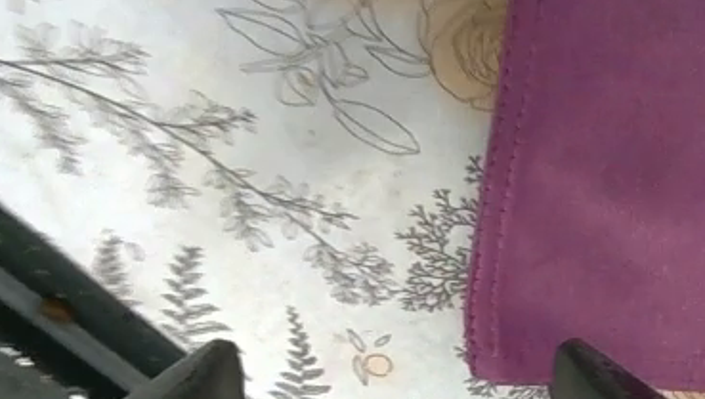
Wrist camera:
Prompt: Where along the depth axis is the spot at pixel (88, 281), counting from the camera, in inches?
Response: 8.5 inches

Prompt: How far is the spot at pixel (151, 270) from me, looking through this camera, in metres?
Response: 0.210 metres

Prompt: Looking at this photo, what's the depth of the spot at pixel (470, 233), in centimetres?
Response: 19.1 centimetres

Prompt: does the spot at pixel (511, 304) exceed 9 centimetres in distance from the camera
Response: Yes

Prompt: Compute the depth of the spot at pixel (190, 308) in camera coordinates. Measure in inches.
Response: 8.5 inches

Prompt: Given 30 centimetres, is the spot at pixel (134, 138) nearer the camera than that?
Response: Yes

